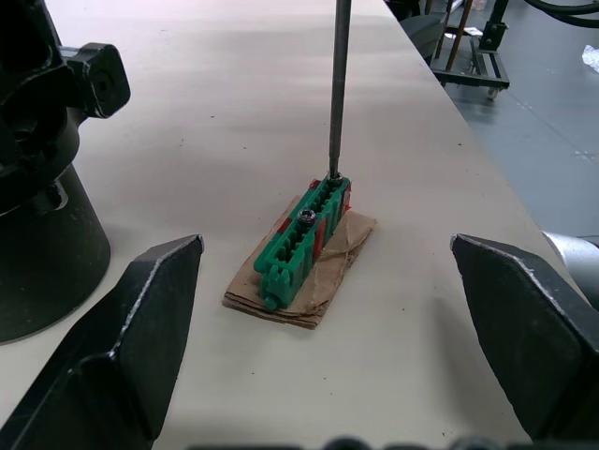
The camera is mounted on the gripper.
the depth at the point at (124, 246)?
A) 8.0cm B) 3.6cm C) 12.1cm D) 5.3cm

C

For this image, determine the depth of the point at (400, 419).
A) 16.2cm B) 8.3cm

B

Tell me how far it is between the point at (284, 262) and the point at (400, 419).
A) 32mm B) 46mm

B

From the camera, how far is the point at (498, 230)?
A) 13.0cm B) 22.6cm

A

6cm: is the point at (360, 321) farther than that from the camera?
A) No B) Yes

B

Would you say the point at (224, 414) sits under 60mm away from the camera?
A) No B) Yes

A

